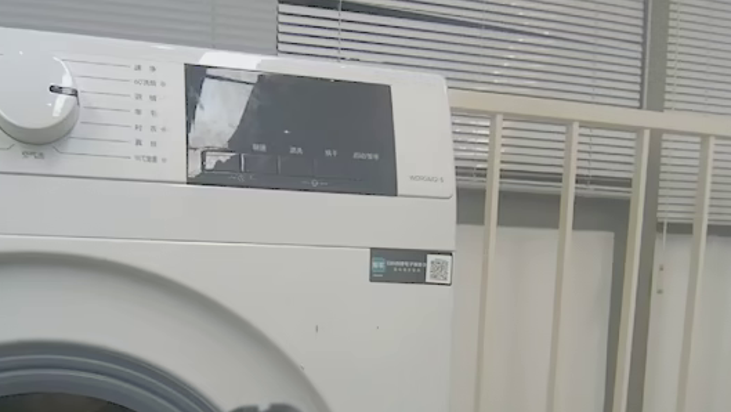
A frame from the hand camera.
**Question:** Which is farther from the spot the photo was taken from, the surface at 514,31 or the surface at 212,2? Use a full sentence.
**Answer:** In this photo, of the surface at 514,31 and the surface at 212,2, the more distant one is the surface at 514,31.

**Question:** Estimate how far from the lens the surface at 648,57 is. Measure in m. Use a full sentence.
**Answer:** Looking through the camera, the surface at 648,57 is about 1.60 metres away.

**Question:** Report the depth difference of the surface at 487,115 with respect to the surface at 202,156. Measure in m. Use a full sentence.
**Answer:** The surface at 487,115 is farther from the camera than the surface at 202,156 by 0.82 metres.

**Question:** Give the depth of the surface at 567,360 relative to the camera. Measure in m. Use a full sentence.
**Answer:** In this image, the depth of the surface at 567,360 is roughly 1.48 metres.

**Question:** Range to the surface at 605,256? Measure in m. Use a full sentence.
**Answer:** Relative to the camera, the surface at 605,256 sits at a depth of 1.50 metres.

